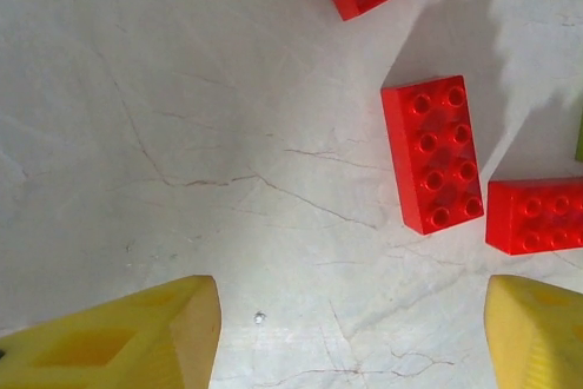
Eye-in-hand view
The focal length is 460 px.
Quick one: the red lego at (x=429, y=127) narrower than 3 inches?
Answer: Yes.
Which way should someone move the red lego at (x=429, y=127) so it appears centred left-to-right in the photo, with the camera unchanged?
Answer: left
